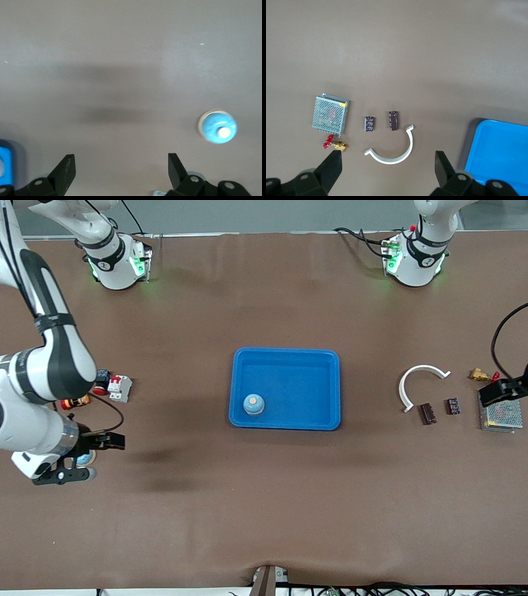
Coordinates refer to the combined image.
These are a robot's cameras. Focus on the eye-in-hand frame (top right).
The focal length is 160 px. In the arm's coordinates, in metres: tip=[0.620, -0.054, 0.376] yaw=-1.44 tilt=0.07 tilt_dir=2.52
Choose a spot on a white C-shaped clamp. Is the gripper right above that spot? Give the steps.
White C-shaped clamp: at (393, 161)
Spot straight below the gripper: (400, 102)
Error right in the image ~ -0.030 m
Error up in the image ~ -0.211 m
Image right, in the arm's axes = (cos(yaw), sin(yaw)) = (cos(-1.44), sin(-1.44)) = (0.130, -0.991)
Image up, in the arm's axes = (-sin(yaw), cos(yaw)) = (0.991, 0.130)
Move = error right * image right + error up * image up = -0.030 * (0.130, -0.991) + (-0.211) * (0.991, 0.130) = (-0.213, 0.002) m
New position = tip + move = (0.620, -0.054) + (-0.213, 0.002) = (0.407, -0.052) m
Length of the move = sqrt((-0.213)**2 + 0.002**2) = 0.213 m
Lined up (within 0.02 m)? 0.213 >= 0.02, so no
